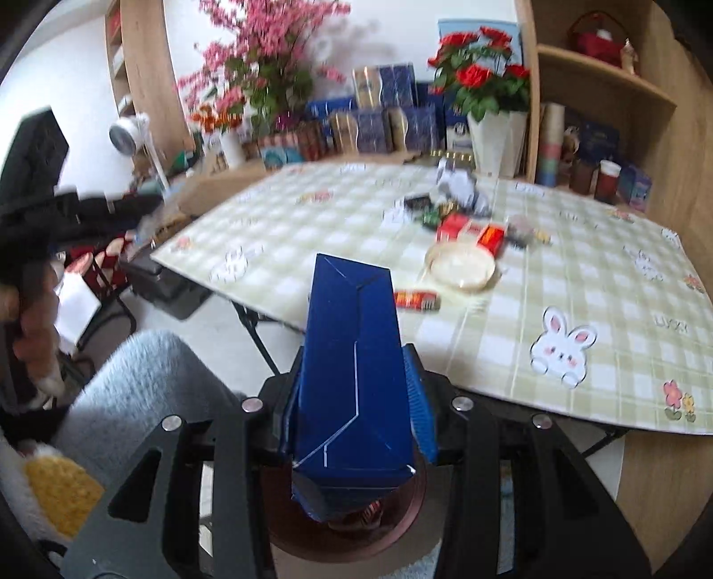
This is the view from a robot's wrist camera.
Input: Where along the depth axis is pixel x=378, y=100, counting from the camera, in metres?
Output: 0.796
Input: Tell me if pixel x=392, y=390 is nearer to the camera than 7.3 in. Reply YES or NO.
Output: YES
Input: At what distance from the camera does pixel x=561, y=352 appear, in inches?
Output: 8.6
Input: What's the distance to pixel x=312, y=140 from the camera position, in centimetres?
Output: 90.9
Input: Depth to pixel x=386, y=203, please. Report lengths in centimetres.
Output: 51.2
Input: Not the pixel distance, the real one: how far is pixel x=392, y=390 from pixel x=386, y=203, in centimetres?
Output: 46.4
